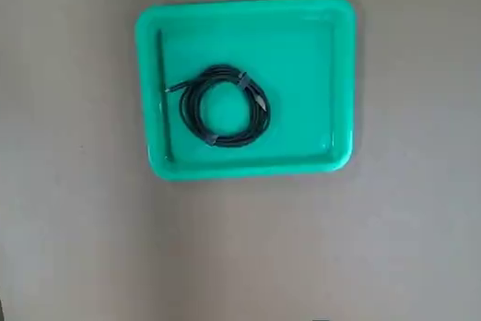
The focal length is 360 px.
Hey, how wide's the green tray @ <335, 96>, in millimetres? 338
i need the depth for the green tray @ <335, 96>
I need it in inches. 22.8
